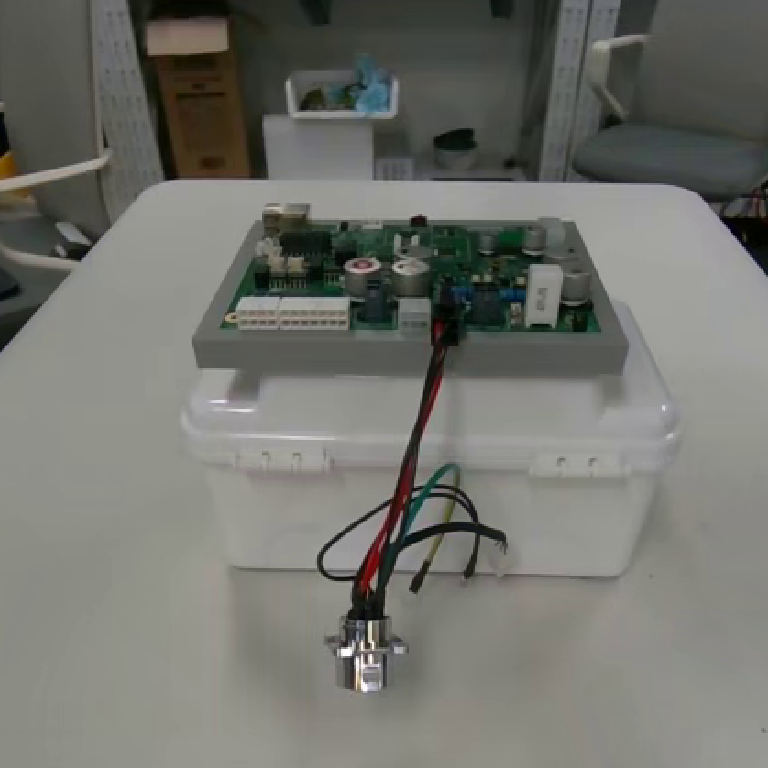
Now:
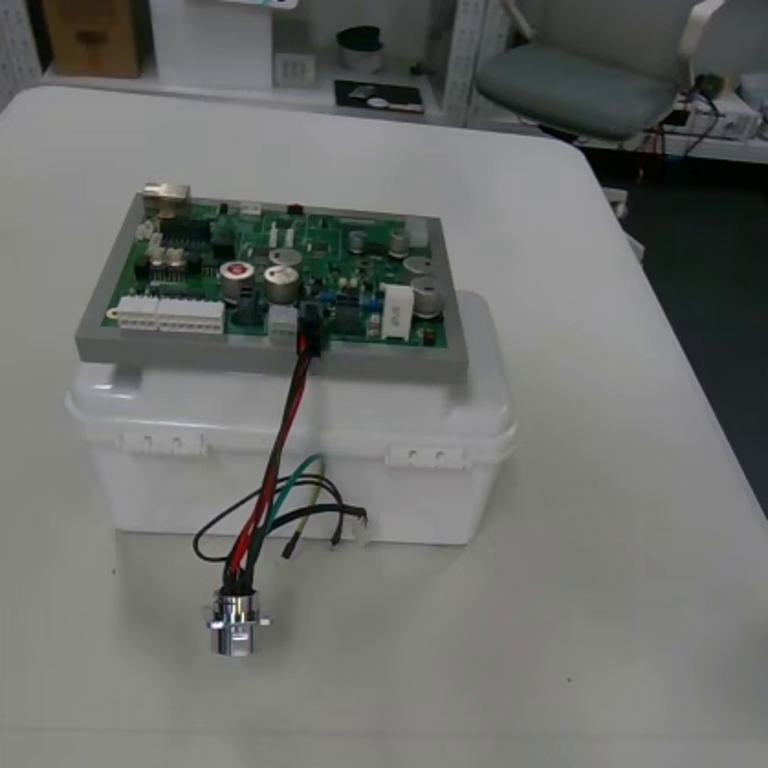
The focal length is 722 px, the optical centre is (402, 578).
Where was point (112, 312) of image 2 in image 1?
[231, 316]
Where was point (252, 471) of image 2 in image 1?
[379, 488]
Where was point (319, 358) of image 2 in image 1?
[457, 348]
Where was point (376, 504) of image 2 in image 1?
[516, 530]
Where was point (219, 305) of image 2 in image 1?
[344, 299]
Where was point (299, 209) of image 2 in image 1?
[422, 222]
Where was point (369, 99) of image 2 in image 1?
hidden
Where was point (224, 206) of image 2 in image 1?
[344, 224]
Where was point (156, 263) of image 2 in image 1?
[277, 270]
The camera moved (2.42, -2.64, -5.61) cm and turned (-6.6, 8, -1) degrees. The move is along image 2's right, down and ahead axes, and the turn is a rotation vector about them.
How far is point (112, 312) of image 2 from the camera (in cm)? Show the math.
In image 1: (231, 316)
Lens distortion: small
Without the rotation = (231, 316) rotated by (6.6, -8, 1) degrees = (114, 198)
Shift in y = 198 − 312 = -114 px
Pixels from centre = 198 − 578 = -380 px
Depth = (focal length × move down − pixels from centre × move ahead) ÷ shift = (722 × (-2.64) − (-380) × (-5.61)) ÷ (-114) = (-1906.08 − 2131.8) ÷ (-114) = -4037.88 ÷ (-114) = 35.4 cm
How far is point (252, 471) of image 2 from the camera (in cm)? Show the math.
In image 1: (379, 488)
Lens distortion: small
Without the rotation = (379, 488) rotated by (6.6, -8, 1) degrees = (278, 399)
Shift in y = 399 − 471 = -72 px
Pixels from centre = 399 − 578 = -179 px
Depth = (focal length × move down − pixels from centre × move ahead) ÷ shift = (722 × (-2.64) − (-179) × (-5.61)) ÷ (-72) = (-1906.08 − 1004.19) ÷ (-72) = -2910.27 ÷ (-72) = 40.4 cm
